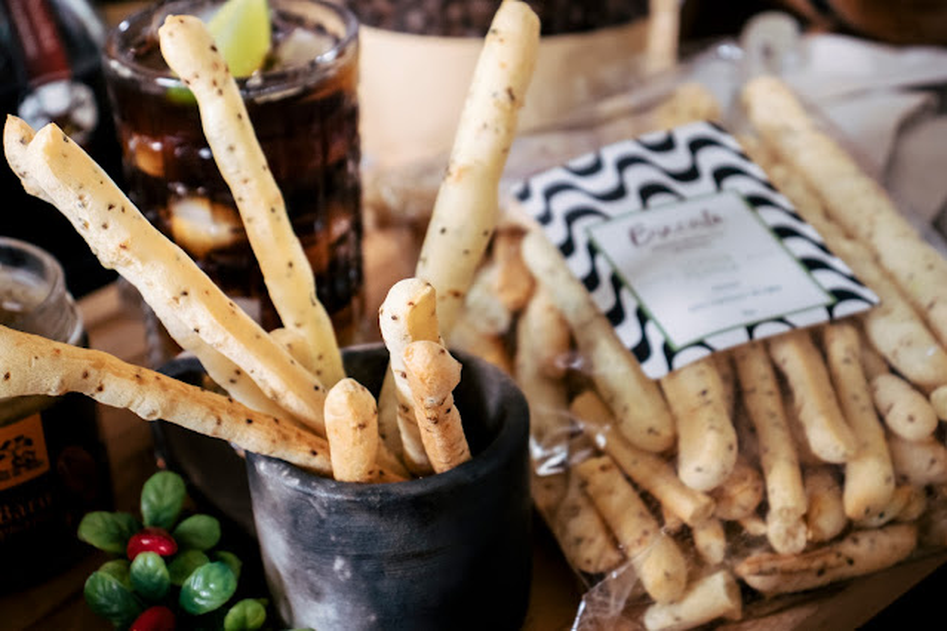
nearest to cam (the spot at [623, 347]|the breadstick near [251, 187]): the breadstick near [251, 187]
camera-nearest of the spot at [881, 59] and the spot at [472, 405]: the spot at [472, 405]
the white label tag near [689, 245] depth estimate: 19.3 inches
viewer distance to the spot at [765, 531]: 17.3 inches
the decorative holly leaf near [107, 531] distance from viewpoint: 16.9 inches
the white label tag near [689, 245] to the decorative holly leaf near [107, 531] dist: 8.0 inches
